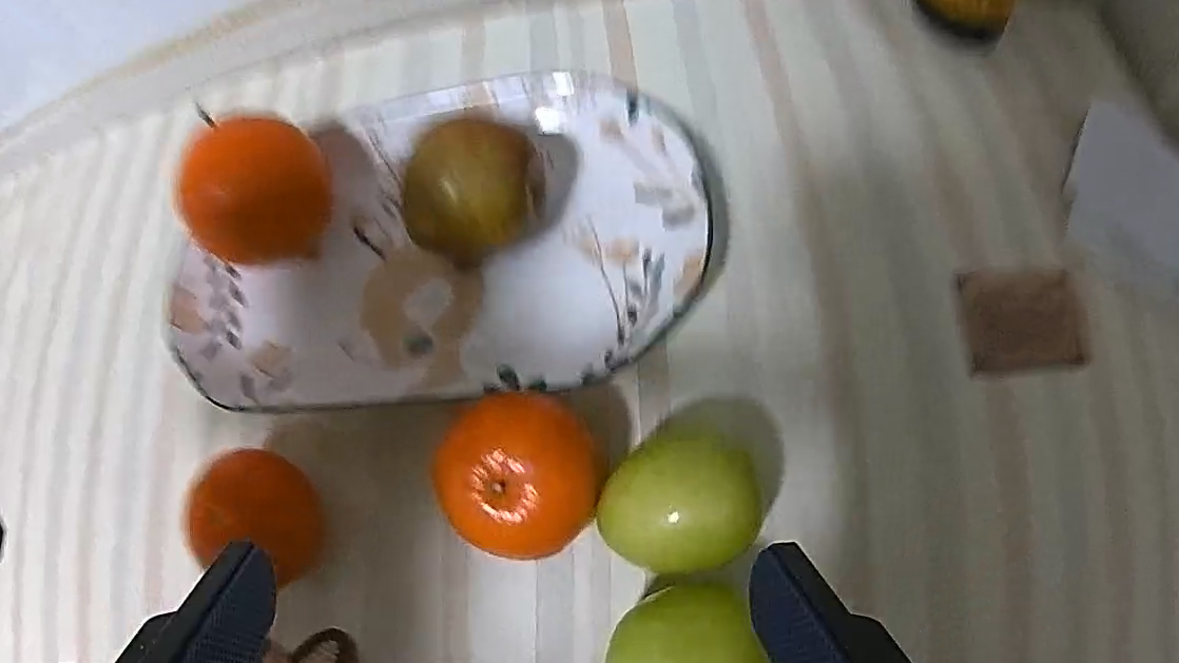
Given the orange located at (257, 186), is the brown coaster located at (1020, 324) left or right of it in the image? Right.
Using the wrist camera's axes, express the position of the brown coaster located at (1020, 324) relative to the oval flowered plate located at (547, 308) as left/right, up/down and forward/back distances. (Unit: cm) 22.5 centimetres to the right; 0.6 centimetres down; 5.4 centimetres back.
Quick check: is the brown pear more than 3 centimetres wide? Yep.
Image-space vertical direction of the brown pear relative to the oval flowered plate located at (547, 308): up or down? Up.
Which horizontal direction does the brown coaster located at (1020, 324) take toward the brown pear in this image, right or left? Left.
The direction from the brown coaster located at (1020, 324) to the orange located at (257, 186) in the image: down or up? Up.
